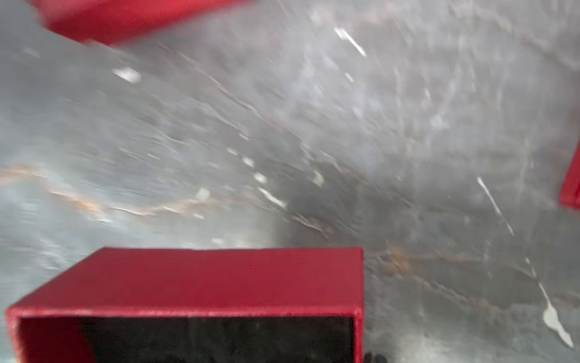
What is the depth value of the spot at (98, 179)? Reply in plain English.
I'd estimate 20.5 cm.
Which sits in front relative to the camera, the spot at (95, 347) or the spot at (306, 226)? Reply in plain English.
The spot at (95, 347), by the look of it.
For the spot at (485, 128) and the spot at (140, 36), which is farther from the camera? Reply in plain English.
I'd go with the spot at (140, 36).
